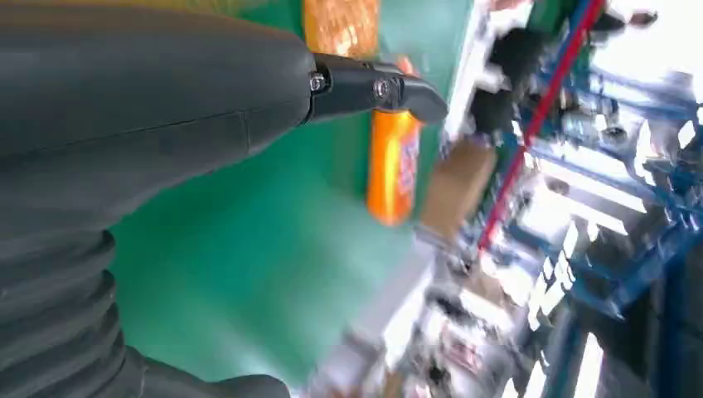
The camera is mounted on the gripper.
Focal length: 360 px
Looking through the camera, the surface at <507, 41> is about 84 cm away.
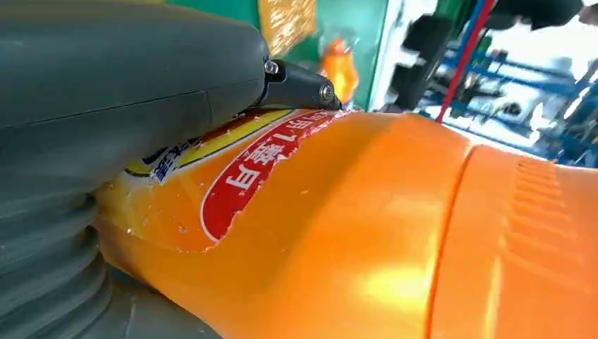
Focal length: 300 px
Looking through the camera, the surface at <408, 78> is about 87 cm away.
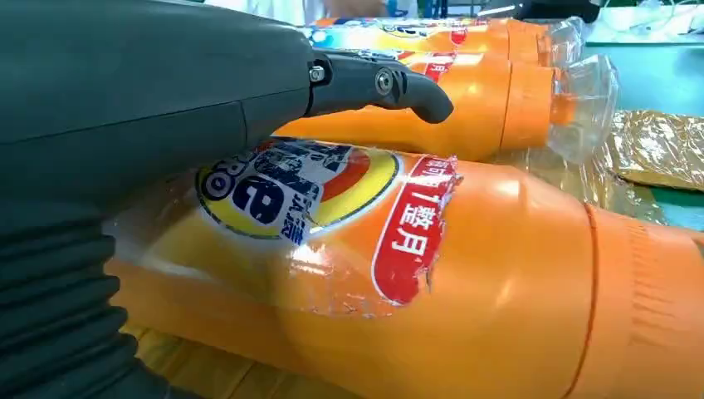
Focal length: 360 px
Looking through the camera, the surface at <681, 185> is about 21 cm away.
